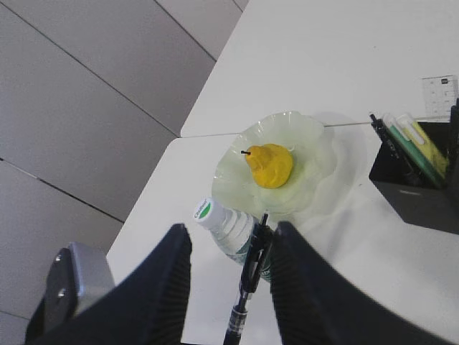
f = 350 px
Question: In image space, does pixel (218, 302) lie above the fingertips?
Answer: no

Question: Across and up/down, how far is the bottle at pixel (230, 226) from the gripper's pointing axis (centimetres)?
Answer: 0.7 cm to the right; 16.1 cm down

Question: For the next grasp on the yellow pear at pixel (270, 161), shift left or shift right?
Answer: right

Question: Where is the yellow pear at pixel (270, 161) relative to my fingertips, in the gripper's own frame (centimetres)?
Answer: 7.3 cm to the right; 15.9 cm down; 39.9 cm forward

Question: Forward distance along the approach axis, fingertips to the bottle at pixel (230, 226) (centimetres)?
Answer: 23.1 cm

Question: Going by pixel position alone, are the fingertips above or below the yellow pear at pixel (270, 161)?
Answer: below

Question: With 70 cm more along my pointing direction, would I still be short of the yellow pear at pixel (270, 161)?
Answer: no

